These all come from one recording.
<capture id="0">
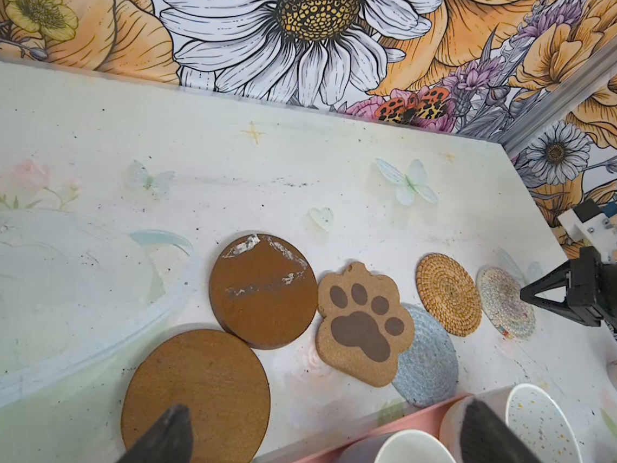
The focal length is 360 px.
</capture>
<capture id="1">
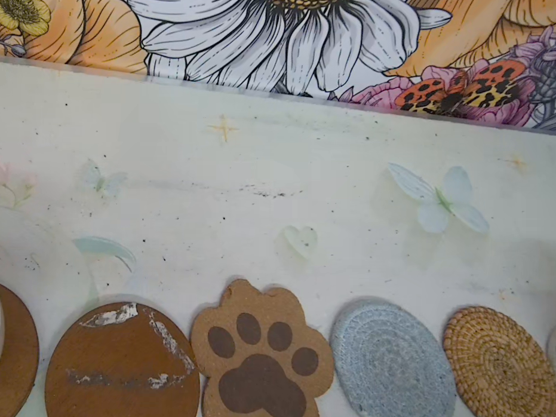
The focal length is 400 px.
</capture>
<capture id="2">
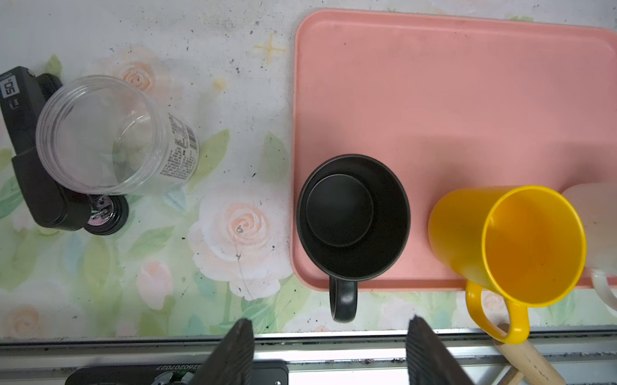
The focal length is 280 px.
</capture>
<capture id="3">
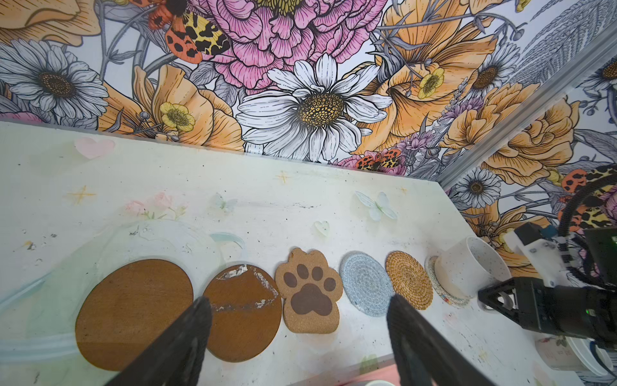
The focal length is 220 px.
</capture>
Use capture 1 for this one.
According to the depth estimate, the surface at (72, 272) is 28.9 cm from the camera.
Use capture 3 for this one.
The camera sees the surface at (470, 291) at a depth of 41.4 cm.
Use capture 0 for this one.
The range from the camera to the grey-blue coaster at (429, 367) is 41.3 cm.
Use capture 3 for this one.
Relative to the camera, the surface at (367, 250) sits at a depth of 44.9 cm.
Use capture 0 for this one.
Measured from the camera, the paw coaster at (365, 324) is 39.8 cm away.
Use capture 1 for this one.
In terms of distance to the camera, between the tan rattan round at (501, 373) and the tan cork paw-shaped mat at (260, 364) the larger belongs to the tan rattan round.
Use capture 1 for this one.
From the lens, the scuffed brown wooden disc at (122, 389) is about 25.7 cm away.
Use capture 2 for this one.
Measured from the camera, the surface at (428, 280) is 28.4 cm away.
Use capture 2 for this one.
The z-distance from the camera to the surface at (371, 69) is 29.3 cm.
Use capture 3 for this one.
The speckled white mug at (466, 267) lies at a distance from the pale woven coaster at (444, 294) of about 8.2 cm.
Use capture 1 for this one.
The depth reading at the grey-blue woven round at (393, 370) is 36.5 cm.
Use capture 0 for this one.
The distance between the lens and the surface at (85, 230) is 33.3 cm.
